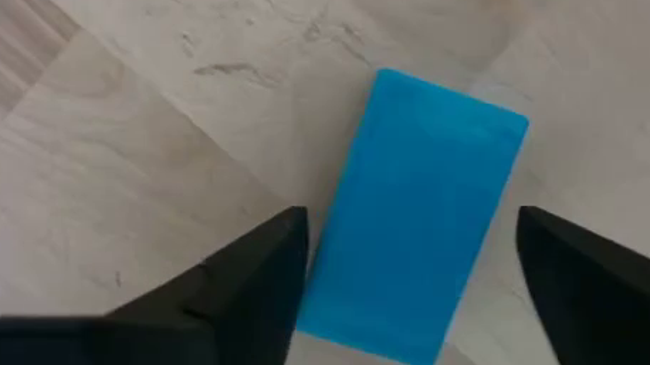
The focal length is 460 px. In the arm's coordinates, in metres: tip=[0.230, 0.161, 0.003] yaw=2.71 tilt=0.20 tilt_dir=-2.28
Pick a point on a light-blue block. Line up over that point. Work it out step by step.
Light-blue block: pixel (410, 218)
Spot straight below the gripper: (411, 224)
Gap right in the picture: about -0.001 m
Gap up in the picture: about 0.004 m
Picture right, in the arm's axes = (cos(yaw), sin(yaw)) = (cos(2.71), sin(2.71)) = (-0.908, 0.418)
Picture up, in the arm's axes = (-sin(yaw), cos(yaw)) = (-0.418, -0.908)
Move = gap right * picture right + gap up * picture up = -0.001 * (-0.908, 0.418) + 0.004 * (-0.418, -0.908) = (-0.001, -0.004) m
Target = tip + move = (0.230, 0.161) + (-0.001, -0.004) = (0.229, 0.157) m
Length of the move = sqrt((-0.001)^2 + (-0.004)^2) = 0.004 m
Lined up before the move (within 0.02 m)? 0.004 < 0.02, so yes
